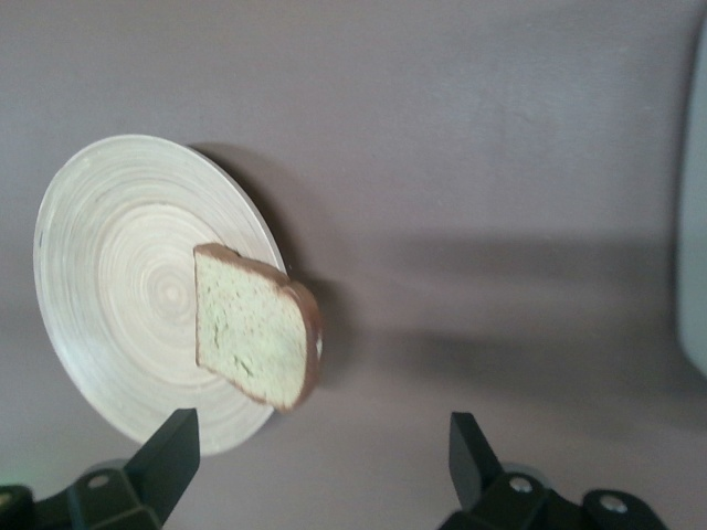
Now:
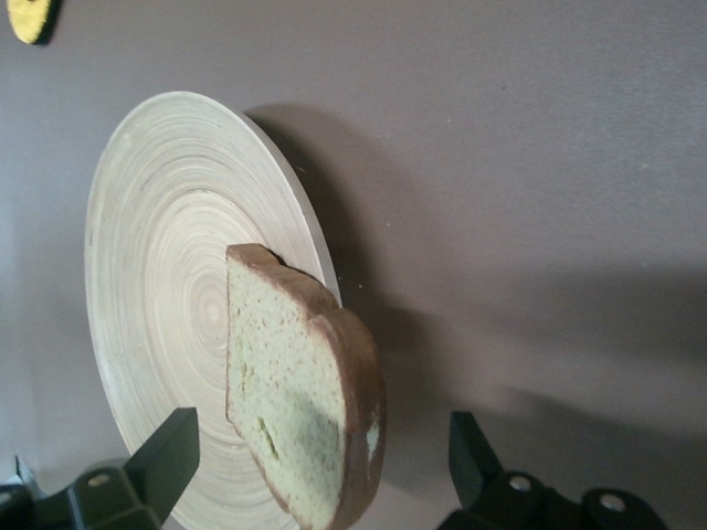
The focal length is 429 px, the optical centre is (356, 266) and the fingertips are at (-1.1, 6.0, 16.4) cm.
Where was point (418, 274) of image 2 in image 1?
[329, 257]
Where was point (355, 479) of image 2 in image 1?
[311, 369]
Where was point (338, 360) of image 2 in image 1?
[300, 309]
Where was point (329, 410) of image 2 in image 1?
[294, 336]
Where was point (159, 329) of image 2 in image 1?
[115, 310]
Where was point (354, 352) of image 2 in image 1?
[307, 304]
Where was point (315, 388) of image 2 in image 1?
[284, 326]
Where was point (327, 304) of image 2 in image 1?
[284, 280]
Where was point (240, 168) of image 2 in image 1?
[198, 189]
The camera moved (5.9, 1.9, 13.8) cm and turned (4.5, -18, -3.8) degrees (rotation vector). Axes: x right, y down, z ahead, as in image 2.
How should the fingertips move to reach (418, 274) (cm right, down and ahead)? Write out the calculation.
In image 1: (329, 257)
Lens distortion: small
With the camera's turn undone = (329, 257) rotated by (-4.5, 18, 3.8) degrees = (466, 294)
Disparity in x = 466 - 418 = 48 px
Pixels from centre = 466 - 356 = 110 px
Depth = (focal length × move right - pixels from centre × move ahead) / disparity = (429 × 5.9 - 110 × 13.8) / 48 = (2531.1 - 1518) / 48 = 1013.1 / 48 = 21.1 cm
Right of the camera = (x - centre x) × depth / focal length = (418 - 356) × 21.1 / 429 = 3.0 cm
Down from the camera = (y - centre y) × depth / focal length = (274 - 266) × 21.1 / 429 = 0.4 cm
From the fingertips = (right, down, depth) - fingertips = (3.0, 0.4, 21.1) - (-1.1, 6.0, 16.4) = (4.1, -5.6, 4.7) cm
Between the fingers? no
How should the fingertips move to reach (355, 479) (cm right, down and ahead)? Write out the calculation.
In image 1: (311, 369)
Lens distortion: small
With the camera's turn undone = (311, 369) rotated by (-4.5, 18, 3.8) degrees = (440, 409)
Disparity in x = 440 - 355 = 85 px
Pixels from centre = 440 - 356 = 84 px
Depth = (focal length × move right - pixels from centre × move ahead) / disparity = (429 × 5.9 - 84 × 13.8) / 85 = (2531.1 - 1159.2) / 85 = 1371.9 / 85 = 16.1 cm
Right of the camera = (x - centre x) × depth / focal length = (355 - 356) × 16.1 / 429 = 0.0 cm
Down from the camera = (y - centre y) × depth / focal length = (479 - 266) × 16.1 / 429 = 8.0 cm
From the fingertips = (right, down, depth) - fingertips = (0.0, 8.0, 16.1) - (-1.1, 6.0, 16.4) = (1.1, 2.0, -0.3) cm
Between the fingers? no
